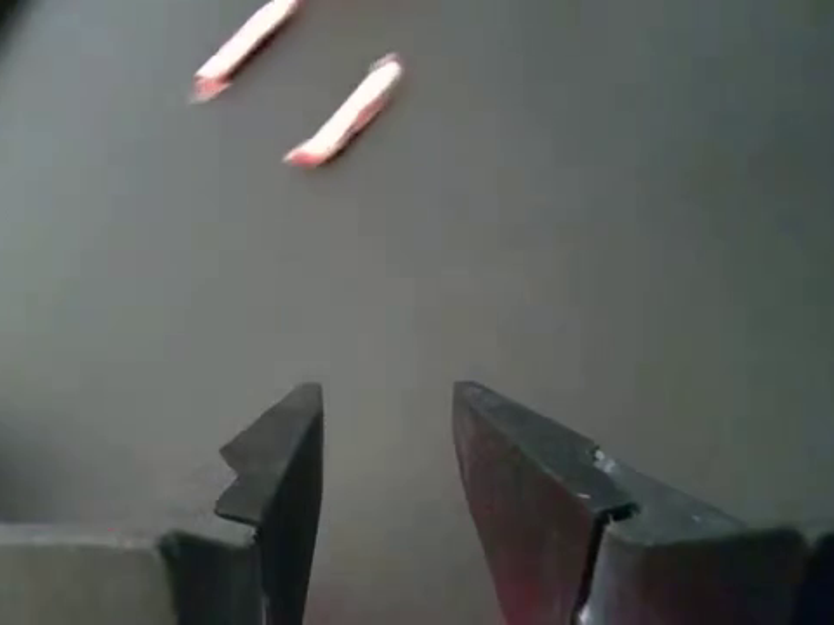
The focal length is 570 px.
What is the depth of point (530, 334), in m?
0.263
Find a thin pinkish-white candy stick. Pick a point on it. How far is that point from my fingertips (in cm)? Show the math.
Where the fingertips would meet: at (386, 416), depth ≈ 11.0 cm
Thin pinkish-white candy stick: at (367, 101), depth ≈ 31.7 cm
Forward = object depth - fingertip depth = 31.7 - 11.0 = 20.7 cm
Right of the fingertips ≈ 0.9 cm
Down from the fingertips ≈ -14.1 cm
Straight-line distance = √(forward² + right² + down²) = √(20.7² + 0.9² + (-14.1)²) = 25.1 cm
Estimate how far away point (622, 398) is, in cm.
24.6
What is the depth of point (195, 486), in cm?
6.6
